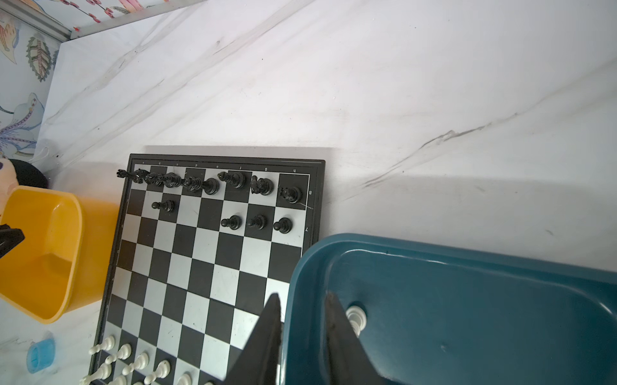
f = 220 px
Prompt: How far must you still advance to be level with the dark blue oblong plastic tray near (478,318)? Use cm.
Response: Approximately 4.8 centimetres

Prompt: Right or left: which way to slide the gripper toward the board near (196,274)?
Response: Left

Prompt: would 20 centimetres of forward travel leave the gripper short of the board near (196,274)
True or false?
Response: False

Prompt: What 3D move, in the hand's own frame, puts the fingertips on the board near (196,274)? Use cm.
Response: Left 12.4 centimetres / down 12.5 centimetres / forward 12.7 centimetres

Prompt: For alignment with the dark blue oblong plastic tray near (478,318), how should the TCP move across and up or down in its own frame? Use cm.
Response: Right 14.8 centimetres / down 8.6 centimetres

